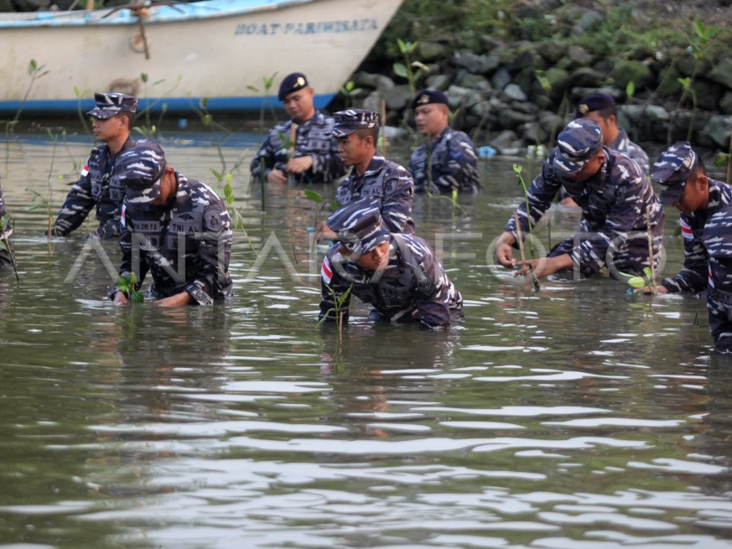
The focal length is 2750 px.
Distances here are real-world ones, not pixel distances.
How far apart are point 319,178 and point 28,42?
368 inches

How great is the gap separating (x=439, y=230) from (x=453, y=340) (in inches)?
347

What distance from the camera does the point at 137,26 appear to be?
124 feet

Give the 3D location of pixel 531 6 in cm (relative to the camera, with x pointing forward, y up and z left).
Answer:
(4051, 396, -244)

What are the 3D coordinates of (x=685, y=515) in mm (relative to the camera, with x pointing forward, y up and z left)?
(9232, -808, -1073)

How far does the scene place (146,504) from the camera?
30.1 feet

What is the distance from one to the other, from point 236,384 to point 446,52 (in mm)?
28144

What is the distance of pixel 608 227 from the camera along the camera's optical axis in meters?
19.4

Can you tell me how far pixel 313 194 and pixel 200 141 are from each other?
59.8 ft

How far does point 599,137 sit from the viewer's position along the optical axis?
60.4 feet

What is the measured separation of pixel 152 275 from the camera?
1739 centimetres

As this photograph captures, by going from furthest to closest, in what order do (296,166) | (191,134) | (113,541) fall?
(191,134)
(296,166)
(113,541)

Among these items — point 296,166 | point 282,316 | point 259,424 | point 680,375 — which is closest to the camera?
point 259,424

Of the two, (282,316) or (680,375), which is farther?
(282,316)

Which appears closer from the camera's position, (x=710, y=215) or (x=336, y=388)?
(x=336, y=388)

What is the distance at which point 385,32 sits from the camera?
42134 millimetres

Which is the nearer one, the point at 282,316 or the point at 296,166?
the point at 282,316

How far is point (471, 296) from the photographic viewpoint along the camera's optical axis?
18.2 m

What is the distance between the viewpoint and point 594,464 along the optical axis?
407 inches

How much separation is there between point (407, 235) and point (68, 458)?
4923 mm

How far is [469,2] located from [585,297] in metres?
23.8

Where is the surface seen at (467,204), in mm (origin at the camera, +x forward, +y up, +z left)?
(26762, 686, -988)

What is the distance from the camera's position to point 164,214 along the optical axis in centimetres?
1612
